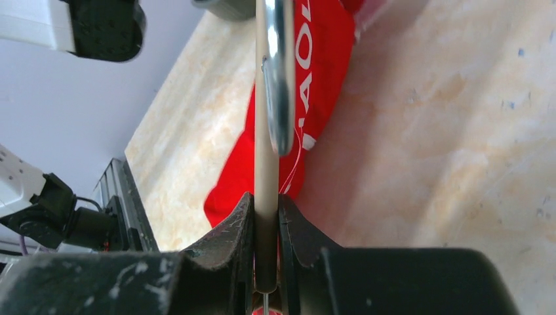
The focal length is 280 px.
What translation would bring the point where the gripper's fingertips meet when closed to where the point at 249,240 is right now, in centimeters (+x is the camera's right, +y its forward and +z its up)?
(-0.5, -6.3, -0.4)

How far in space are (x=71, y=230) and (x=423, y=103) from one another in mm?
511

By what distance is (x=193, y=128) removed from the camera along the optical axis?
1.483 ft

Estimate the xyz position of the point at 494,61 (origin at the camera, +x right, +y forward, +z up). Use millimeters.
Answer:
(130, 168, 59)

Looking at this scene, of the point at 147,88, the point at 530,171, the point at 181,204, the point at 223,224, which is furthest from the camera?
the point at 147,88

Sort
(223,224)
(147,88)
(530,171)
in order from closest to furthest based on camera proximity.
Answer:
(223,224) → (530,171) → (147,88)

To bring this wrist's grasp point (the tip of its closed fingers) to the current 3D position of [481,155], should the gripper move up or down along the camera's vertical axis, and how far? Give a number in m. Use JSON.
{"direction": "up", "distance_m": 0.023}

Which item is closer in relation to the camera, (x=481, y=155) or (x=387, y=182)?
(x=481, y=155)

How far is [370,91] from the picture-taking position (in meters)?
0.23

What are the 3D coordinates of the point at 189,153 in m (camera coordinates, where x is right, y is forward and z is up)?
(-0.133, 0.425, 0.009)

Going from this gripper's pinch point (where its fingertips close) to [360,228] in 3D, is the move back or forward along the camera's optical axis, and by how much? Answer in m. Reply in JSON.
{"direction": "forward", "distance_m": 0.036}

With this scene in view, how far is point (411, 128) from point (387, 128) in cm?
1.8

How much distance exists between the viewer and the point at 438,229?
15.3 centimetres

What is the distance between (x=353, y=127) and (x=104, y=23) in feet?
0.77

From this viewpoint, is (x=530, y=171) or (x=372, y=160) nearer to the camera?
(x=530, y=171)

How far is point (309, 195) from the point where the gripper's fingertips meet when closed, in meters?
0.08

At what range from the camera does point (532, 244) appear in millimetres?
124

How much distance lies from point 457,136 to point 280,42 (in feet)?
0.43

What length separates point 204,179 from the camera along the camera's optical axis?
1.178 feet

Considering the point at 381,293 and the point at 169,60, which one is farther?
the point at 169,60

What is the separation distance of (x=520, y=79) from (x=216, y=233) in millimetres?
179

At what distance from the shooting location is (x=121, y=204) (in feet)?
1.77

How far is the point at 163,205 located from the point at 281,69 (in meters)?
0.38

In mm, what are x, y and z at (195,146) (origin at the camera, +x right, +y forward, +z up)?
(-122, 420, 20)

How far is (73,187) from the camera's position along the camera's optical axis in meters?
0.73

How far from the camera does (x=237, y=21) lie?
50.7cm

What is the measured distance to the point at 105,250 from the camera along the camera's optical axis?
45.6 cm
